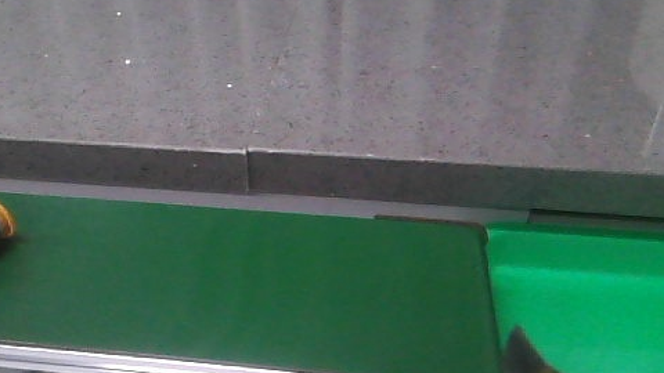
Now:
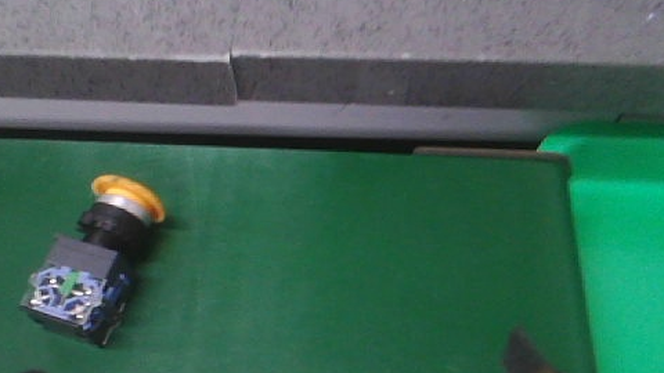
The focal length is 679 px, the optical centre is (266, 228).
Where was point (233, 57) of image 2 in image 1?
[248, 151]
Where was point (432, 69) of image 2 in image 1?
[388, 166]
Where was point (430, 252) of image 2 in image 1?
[383, 273]
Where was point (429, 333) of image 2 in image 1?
[380, 320]
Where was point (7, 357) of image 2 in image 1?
[66, 322]
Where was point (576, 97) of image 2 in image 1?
[491, 192]
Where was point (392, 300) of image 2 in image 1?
[353, 300]
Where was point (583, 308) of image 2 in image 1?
[491, 311]
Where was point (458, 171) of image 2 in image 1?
[405, 228]
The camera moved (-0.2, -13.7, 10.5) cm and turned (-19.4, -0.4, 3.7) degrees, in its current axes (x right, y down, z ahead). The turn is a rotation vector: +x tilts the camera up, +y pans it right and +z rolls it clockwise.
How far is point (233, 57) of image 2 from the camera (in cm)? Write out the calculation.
In image 1: (248, 151)
Lens distortion: small
Without the rotation = (248, 151) rotated by (19.4, 0.4, -3.7) degrees = (238, -100)
Parallax in y = -100 - 57 = -157 px
Pixels from centre = -100 - 228 = -328 px
Depth = (focal length * move down - pixels from centre * move ahead) / parallax = (679 * (-13.7) - (-328) * 10.5) / (-157) = (-9302.3 - (-3444)) / (-157) = -5858.3 / (-157) = 37.3 cm
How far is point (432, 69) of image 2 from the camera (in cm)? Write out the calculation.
In image 1: (388, 166)
Lens distortion: small
Without the rotation = (388, 166) rotated by (19.4, 0.4, -3.7) degrees = (392, -92)
Parallax in y = -92 - 69 = -161 px
Pixels from centre = -92 - 228 = -320 px
Depth = (focal length * move down - pixels from centre * move ahead) / parallax = (679 * (-13.7) - (-320) * 10.5) / (-161) = (-9302.3 - (-3360)) / (-161) = -5942.3 / (-161) = 36.9 cm
